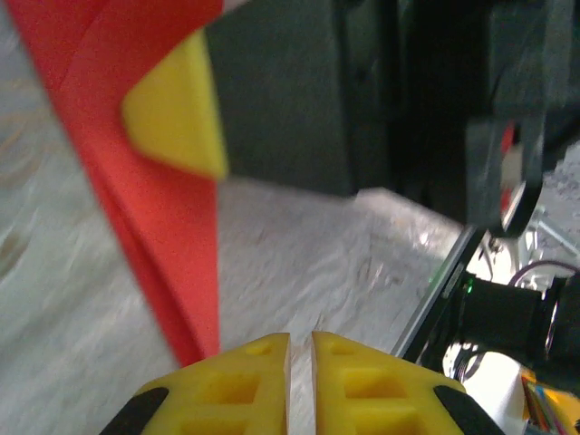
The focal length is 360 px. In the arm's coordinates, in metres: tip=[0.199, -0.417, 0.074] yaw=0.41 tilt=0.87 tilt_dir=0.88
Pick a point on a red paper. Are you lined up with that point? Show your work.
Red paper: pixel (93, 47)
Where the gripper would land if lowered straight down: (186, 302)
Offset right in the image: about -0.029 m
Offset up in the image: about 0.084 m
Image right, in the arm's axes = (cos(yaw), sin(yaw)) = (cos(0.41), sin(0.41)) = (0.917, 0.399)
Image up, in the arm's axes = (-sin(yaw), cos(yaw)) = (-0.399, 0.917)
Move = offset right * image right + offset up * image up = -0.029 * (0.917, 0.399) + 0.084 * (-0.399, 0.917) = (-0.060, 0.065) m
Goal = tip + move = (0.199, -0.417) + (-0.060, 0.065) = (0.139, -0.352) m
Length of the move = sqrt((-0.060)^2 + 0.065^2) = 0.088 m
Lined up (within 0.02 m)? 0.088 >= 0.02, so no
